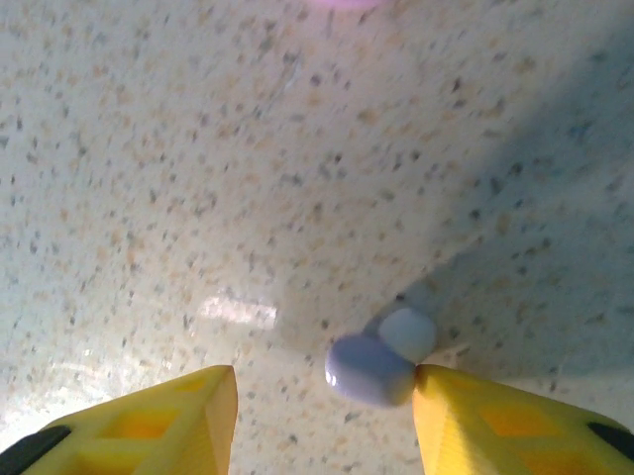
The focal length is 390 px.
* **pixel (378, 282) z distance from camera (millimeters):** 92
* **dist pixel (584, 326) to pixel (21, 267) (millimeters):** 167
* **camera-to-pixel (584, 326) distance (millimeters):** 80
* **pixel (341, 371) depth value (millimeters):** 95
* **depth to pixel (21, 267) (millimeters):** 132
